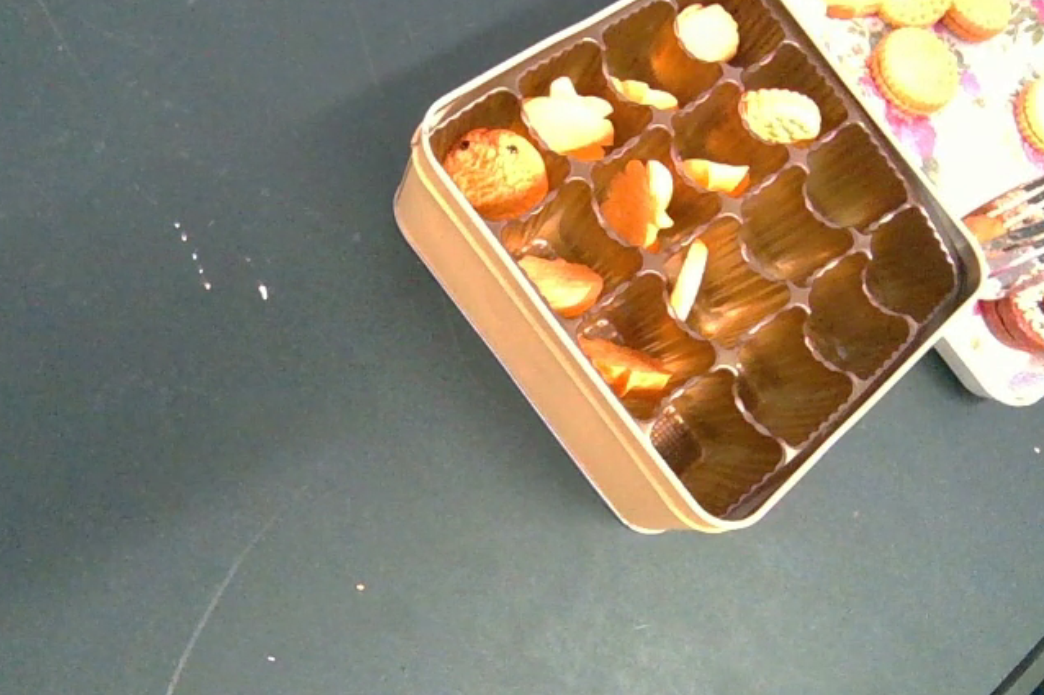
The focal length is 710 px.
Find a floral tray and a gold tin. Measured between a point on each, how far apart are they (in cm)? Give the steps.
Floral tray: at (963, 146), depth: about 37.7 cm
Gold tin: at (843, 264), depth: about 28.5 cm
Gap across the image: about 13.8 cm
Depth gap = 37.7 - 28.5 = 9.2 cm
Straight-line distance = sqrt(gap across the image^2 + depth gap^2) = sqrt(13.8^2 + 9.2^2) = 16.6 cm
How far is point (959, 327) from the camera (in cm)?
34.1
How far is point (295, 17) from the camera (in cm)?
30.1
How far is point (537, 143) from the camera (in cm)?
26.5
